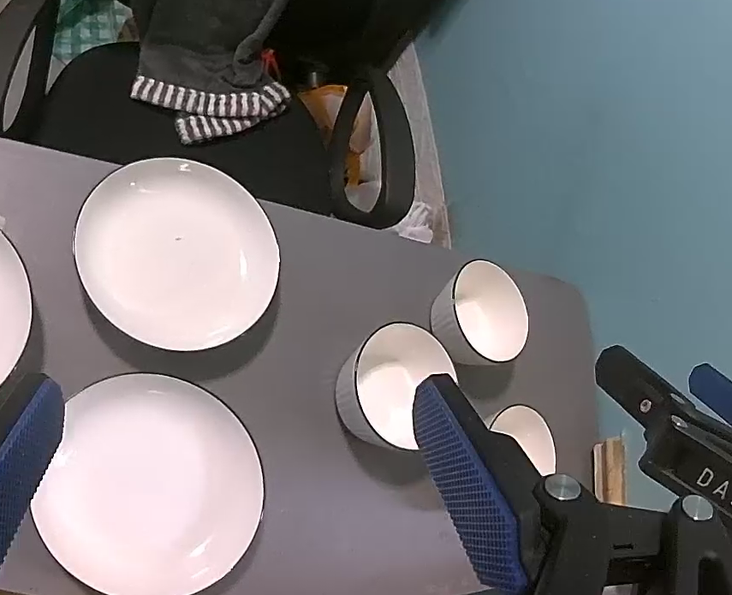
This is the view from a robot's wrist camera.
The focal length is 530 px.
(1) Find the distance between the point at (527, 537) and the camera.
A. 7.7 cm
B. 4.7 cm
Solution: A
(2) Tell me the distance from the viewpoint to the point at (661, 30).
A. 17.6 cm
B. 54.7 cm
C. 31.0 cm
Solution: B
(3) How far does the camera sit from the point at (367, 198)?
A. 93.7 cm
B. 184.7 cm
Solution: A
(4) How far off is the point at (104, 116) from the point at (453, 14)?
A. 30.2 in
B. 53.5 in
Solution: A
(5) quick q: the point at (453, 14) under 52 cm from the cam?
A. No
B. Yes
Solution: A
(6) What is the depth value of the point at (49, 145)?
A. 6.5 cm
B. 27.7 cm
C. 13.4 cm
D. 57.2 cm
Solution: D
